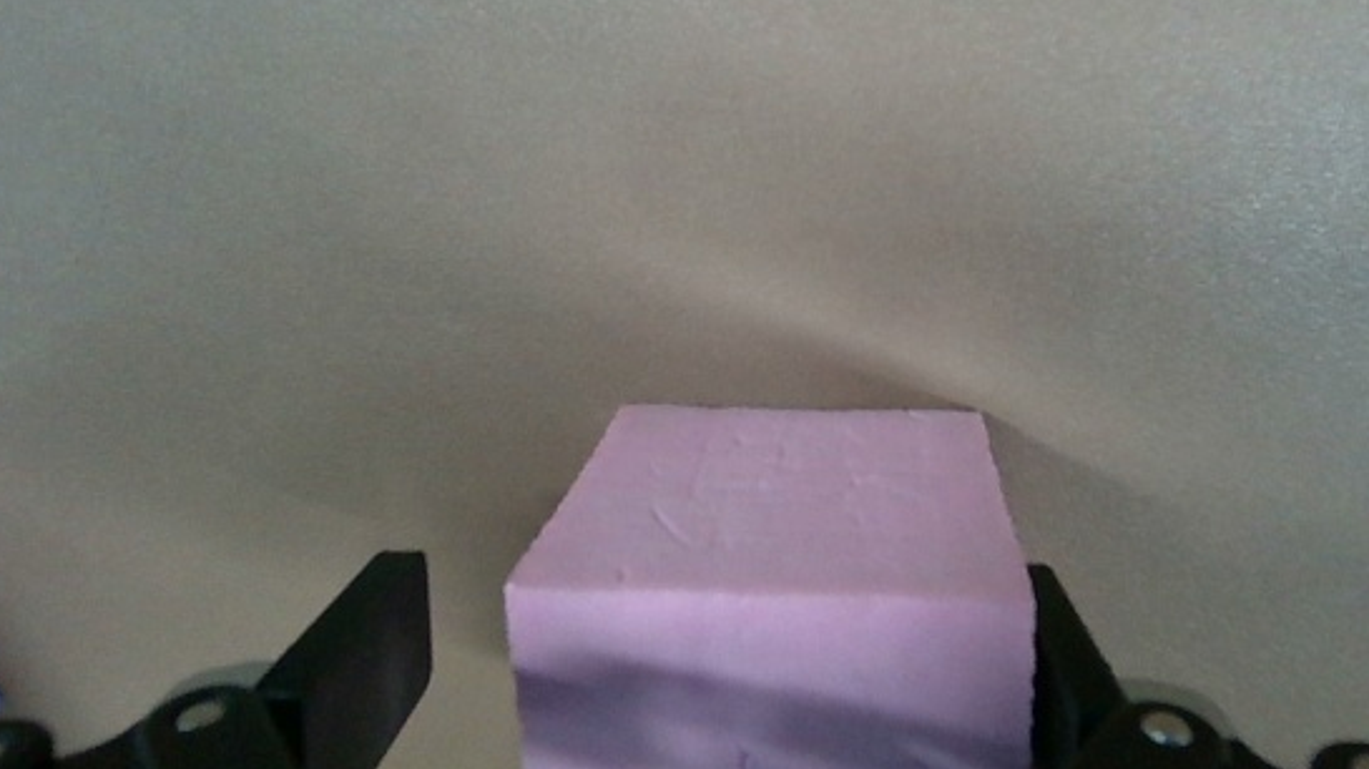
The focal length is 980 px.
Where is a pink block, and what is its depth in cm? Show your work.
Pixel: (772, 619)
Opposite edges: (508, 620), (1033, 620)
Apparent size = 1033 − 508 = 525 px
True size ≈ 6.2 cm
Depth = focal length × true size / apparent size = 980 × 6.2 / 525 = 11.6 cm
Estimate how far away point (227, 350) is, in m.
0.18
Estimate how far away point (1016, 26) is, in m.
0.16
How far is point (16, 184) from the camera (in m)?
0.18
